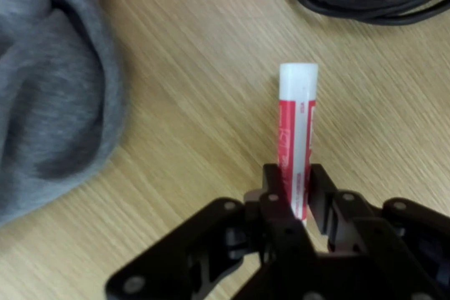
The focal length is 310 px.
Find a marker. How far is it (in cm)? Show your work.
Location: (298, 125)
Opposite edges: (278, 140), (309, 142)
Size in the image = √((309 - 278)² + (142 - 140)²) = 31 px
True size ≈ 1.6 cm
Distance = focal length · true size / size in the image = 310 · 1.6 / 31 = 16.0 cm
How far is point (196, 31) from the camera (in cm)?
17.2
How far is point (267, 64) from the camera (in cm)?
17.5
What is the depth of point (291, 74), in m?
0.151
